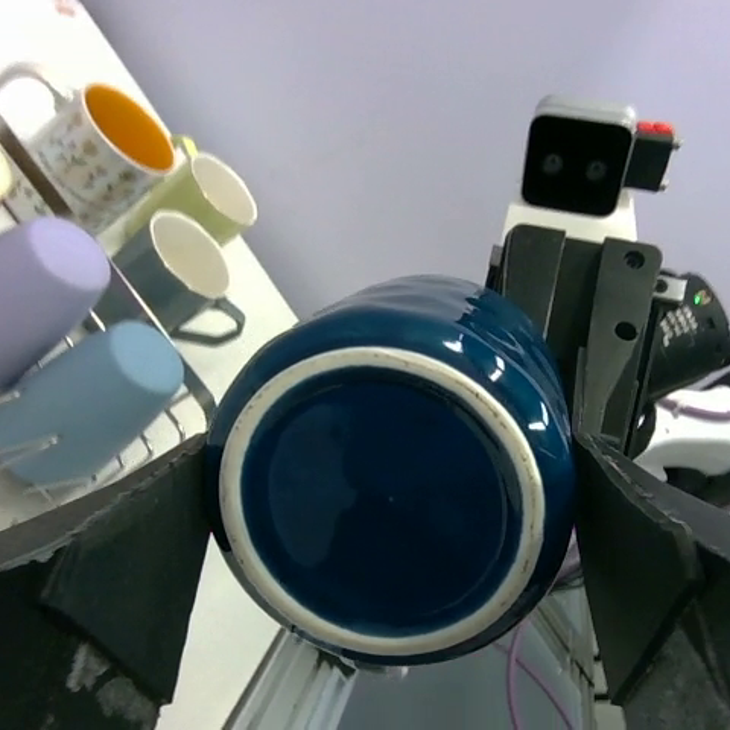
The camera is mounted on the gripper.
Question: Does the lavender cup at x=23, y=289 fail to be farther from the camera than the dark blue cup at x=391, y=475?
Options: yes | no
Answer: no

Question: If the camera image is displayed rotated a half-turn, which side, right or left, would the dark blue cup at x=391, y=475 be on relative to the lavender cup at x=23, y=289?
Options: right | left
Answer: left

Question: Does the lavender cup at x=23, y=289 fall inside the right half of the frame?
Options: no | yes
Answer: no

